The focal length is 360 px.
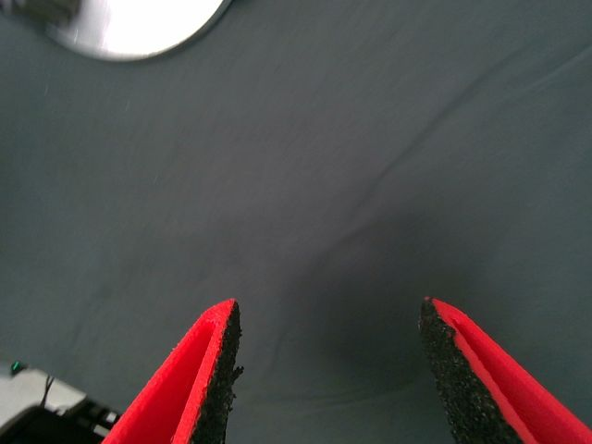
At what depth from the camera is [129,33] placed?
0.178 meters

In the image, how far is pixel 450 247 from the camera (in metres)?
0.188

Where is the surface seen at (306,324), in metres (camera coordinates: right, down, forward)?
(0.005, 0.055, 0.205)

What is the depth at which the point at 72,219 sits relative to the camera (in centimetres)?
20.5

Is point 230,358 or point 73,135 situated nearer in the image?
point 230,358

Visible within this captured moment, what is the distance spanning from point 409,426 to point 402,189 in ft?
0.467

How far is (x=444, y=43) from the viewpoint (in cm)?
16.9

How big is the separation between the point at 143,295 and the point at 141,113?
0.341 ft

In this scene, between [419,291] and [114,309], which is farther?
[114,309]

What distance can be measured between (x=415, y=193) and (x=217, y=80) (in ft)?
0.385

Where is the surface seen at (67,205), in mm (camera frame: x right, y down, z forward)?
(-133, -13, 204)

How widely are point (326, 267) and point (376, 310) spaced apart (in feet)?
0.123

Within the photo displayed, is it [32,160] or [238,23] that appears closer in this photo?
[238,23]

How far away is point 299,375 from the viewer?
212mm

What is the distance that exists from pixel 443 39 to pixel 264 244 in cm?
13.6

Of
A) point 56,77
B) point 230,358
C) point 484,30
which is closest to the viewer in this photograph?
point 230,358

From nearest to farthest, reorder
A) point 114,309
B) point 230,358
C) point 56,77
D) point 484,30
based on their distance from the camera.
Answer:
1. point 230,358
2. point 484,30
3. point 56,77
4. point 114,309

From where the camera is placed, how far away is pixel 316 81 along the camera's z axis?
17.7 centimetres

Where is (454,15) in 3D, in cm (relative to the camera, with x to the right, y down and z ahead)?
(7.4, -10.1, 16.7)

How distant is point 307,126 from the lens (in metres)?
0.182

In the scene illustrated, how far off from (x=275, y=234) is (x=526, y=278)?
0.447ft

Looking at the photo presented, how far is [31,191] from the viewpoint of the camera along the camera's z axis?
0.204 meters

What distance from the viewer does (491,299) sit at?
19.1cm
